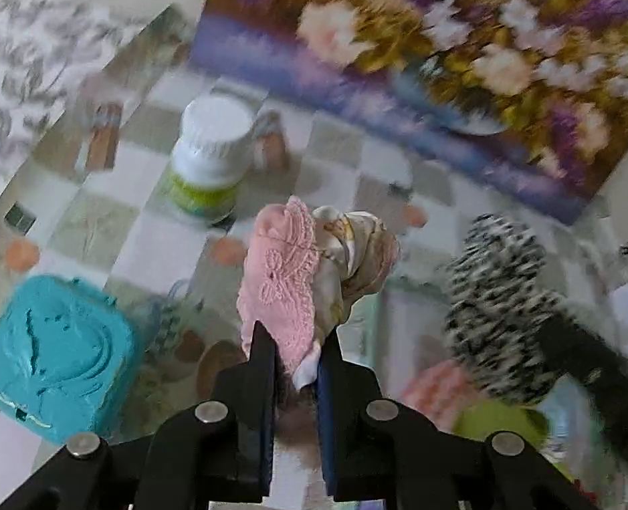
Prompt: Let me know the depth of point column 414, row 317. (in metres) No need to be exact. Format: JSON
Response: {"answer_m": 0.36}

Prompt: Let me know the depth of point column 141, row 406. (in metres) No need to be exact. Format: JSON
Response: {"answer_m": 0.25}

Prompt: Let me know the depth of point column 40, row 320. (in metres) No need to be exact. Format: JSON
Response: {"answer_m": 0.17}

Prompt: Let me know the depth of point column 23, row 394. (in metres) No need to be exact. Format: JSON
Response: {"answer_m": 0.15}

